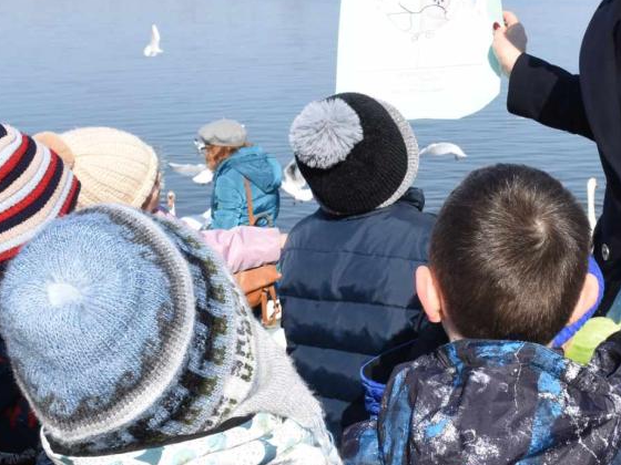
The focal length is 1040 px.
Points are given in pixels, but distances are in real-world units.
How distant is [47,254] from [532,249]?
0.77 m

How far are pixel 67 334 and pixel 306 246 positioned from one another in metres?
1.29

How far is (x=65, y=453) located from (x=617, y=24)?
1.46 meters

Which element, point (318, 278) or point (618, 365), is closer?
point (618, 365)

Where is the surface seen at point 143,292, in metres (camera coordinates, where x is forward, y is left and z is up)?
(1.34, 0.21, -0.07)

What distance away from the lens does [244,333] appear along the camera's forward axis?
1.45 m

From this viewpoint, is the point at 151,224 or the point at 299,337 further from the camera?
the point at 299,337

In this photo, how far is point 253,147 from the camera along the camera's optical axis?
6477 mm

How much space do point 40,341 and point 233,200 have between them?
4.86 m

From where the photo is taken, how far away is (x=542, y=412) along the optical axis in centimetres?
157

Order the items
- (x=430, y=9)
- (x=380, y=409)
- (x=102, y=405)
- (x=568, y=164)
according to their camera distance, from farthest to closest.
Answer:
(x=568, y=164), (x=430, y=9), (x=380, y=409), (x=102, y=405)

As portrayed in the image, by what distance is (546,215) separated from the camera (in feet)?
5.65

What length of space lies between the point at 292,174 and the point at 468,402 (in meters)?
9.40

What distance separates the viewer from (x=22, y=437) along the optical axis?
86.9 inches

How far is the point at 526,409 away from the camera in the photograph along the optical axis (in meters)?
1.57

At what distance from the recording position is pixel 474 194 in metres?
1.76

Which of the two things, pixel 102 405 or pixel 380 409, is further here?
pixel 380 409

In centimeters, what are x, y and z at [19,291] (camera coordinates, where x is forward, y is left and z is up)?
(139, 37, -7)

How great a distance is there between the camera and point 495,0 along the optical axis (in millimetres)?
2861

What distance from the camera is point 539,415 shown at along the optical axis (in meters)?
1.57

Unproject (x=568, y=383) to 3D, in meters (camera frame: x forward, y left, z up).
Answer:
(1.61, -0.40, -0.24)

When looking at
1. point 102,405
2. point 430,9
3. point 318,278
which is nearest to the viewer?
point 102,405

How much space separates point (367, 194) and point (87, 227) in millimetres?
1231
